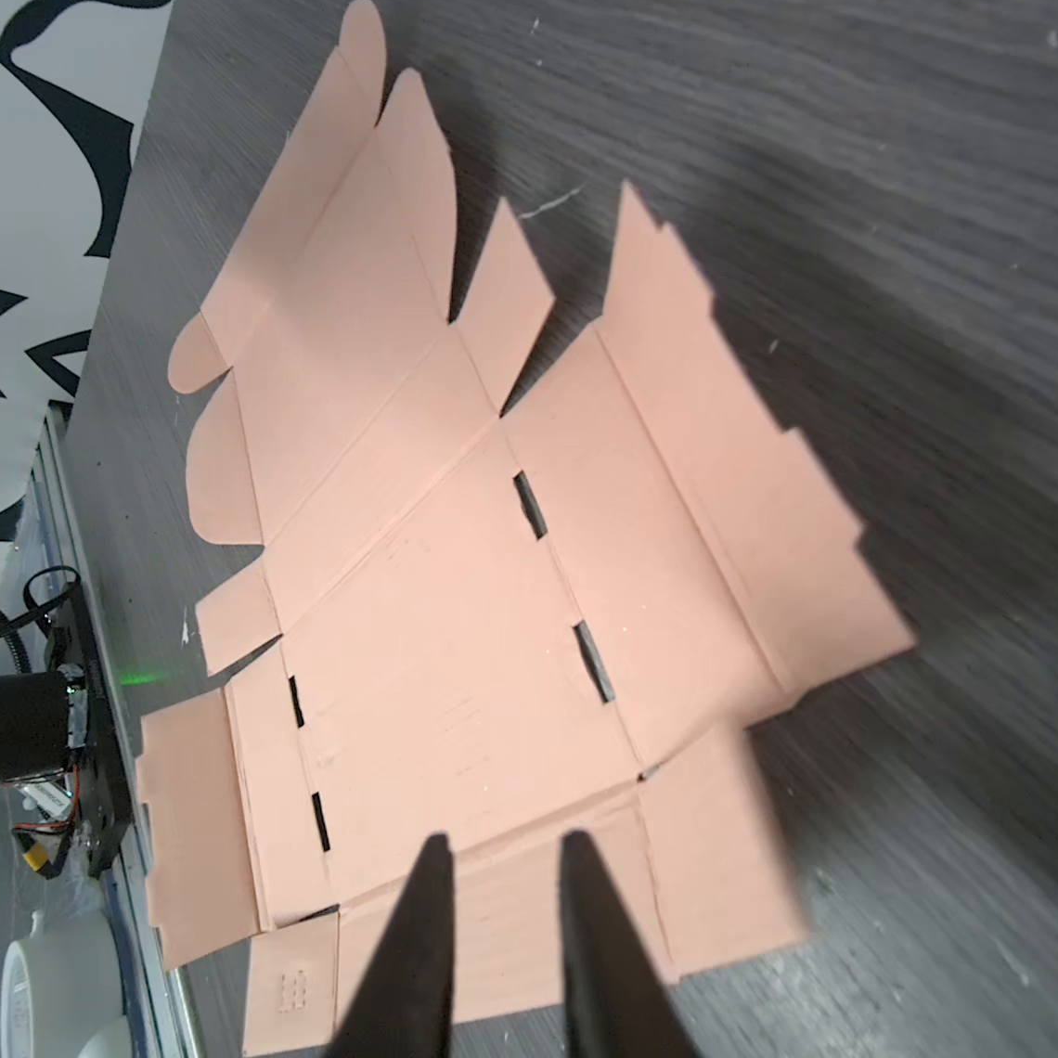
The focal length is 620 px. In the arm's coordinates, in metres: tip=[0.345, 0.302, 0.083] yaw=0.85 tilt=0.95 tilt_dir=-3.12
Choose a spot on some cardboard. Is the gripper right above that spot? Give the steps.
Cardboard: at (540, 591)
Going straight down, the gripper lands at: (673, 792)
Offset right in the picture ≈ -0.043 m
Offset up in the picture ≈ 0.042 m
Picture right, in the arm's axes = (cos(yaw), sin(yaw)) = (cos(0.85), sin(0.85)) = (0.660, 0.751)
Picture up, in the arm's axes = (-sin(yaw), cos(yaw)) = (-0.751, 0.660)
Move = offset right × picture right + offset up × picture up = -0.043 × (0.660, 0.751) + 0.042 × (-0.751, 0.660) = (-0.060, -0.005) m
Target = tip + move = (0.345, 0.302) + (-0.060, -0.005) = (0.285, 0.297) m
Length of the move = √((-0.060)² + (-0.005)²) = 0.060 m
Lined up (within 0.02 m)? 0.060 ≥ 0.02, so no
